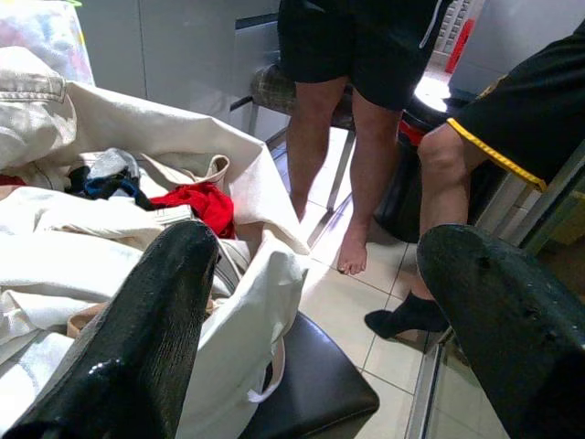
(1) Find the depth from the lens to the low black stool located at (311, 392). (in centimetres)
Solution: 51.7 cm
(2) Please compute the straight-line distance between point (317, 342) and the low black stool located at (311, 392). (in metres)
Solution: 0.082 m
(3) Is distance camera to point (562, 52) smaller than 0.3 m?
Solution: nope
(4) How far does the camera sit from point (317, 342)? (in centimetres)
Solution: 58.3 cm
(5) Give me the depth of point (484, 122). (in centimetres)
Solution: 67.1 cm
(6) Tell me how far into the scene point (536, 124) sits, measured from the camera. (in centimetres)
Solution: 63.4 cm
